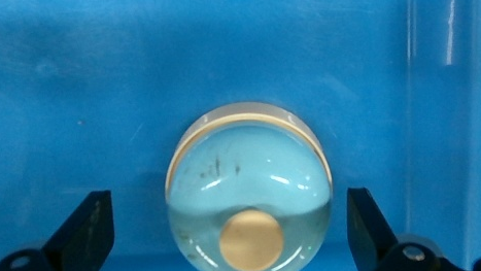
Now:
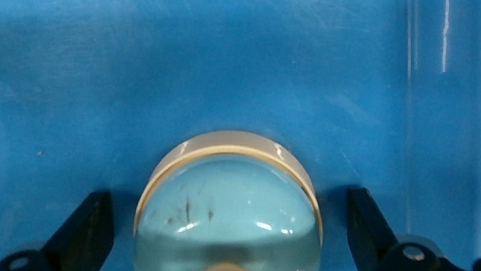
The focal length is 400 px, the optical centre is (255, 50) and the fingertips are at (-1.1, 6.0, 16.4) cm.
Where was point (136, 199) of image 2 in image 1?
[165, 164]
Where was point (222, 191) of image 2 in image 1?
[247, 150]
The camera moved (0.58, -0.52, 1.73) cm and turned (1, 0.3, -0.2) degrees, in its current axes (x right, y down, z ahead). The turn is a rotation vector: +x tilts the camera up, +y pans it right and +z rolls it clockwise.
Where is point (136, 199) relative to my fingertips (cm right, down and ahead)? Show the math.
Match in image 1: (165, 164)
Lens distortion: small
With the camera's turn undone = (165, 164) rotated by (-1, -0.3, 0.2) degrees = (162, 171)
Shift in y = 171 - 199 = -28 px
Pixels from centre = 171 - 50 = 121 px
Depth = (focal length × move down - pixels from centre × move ahead) / shift = (400 × (-0.52) - 121 × 1.73) / (-28) = (-208 - 209.33) / (-28) = -417.33 / (-28) = 14.9 cm
Right of the camera = (x - centre x) × depth / focal length = (136 - 255) × 14.9 / 400 = -4.4 cm
Down from the camera = (y - centre y) × depth / focal length = (199 - 50) × 14.9 / 400 = 5.6 cm
From the fingertips = (right, down, depth) - fingertips = (-4.4, 5.6, 14.9) - (-1.1, 6.0, 16.4) = (-3.3, -0.4, -1.5) cm
Would the fingertips close on that exact spot? maybe
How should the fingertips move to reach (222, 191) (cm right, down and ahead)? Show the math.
Match in image 1: (247, 150)
Lens distortion: small
With the camera's turn undone = (247, 150) rotated by (-1, -0.3, 0.2) degrees = (245, 157)
Shift in y = 157 - 191 = -34 px
Pixels from centre = 157 - 50 = 107 px
Depth = (focal length × move down - pixels from centre × move ahead) / shift = (400 × (-0.52) - 107 × 1.73) / (-34) = (-208 - 185.11) / (-34) = -393.11 / (-34) = 11.6 cm
Right of the camera = (x - centre x) × depth / focal length = (222 - 255) × 11.6 / 400 = -1.0 cm
Down from the camera = (y - centre y) × depth / focal length = (191 - 50) × 11.6 / 400 = 4.1 cm
From the fingertips = (right, down, depth) - fingertips = (-1.0, 4.1, 11.6) - (-1.1, 6.0, 16.4) = (0.1, -1.9, -4.8) cm
Would the fingertips close on that exact spot? no
